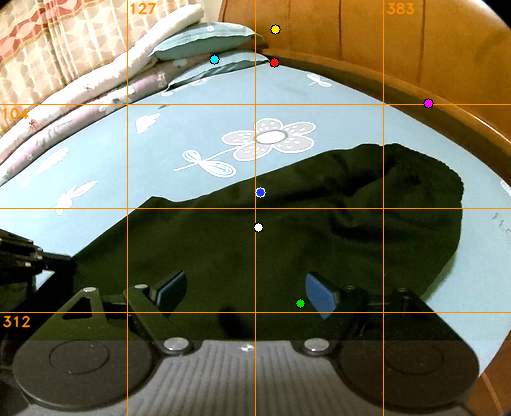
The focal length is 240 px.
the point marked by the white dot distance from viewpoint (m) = 0.231
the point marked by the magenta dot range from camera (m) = 0.317
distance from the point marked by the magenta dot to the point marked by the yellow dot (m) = 0.692
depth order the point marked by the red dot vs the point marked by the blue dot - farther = point marked by the red dot
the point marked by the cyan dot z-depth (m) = 0.804
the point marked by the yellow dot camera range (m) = 0.704
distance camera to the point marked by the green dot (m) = 0.175
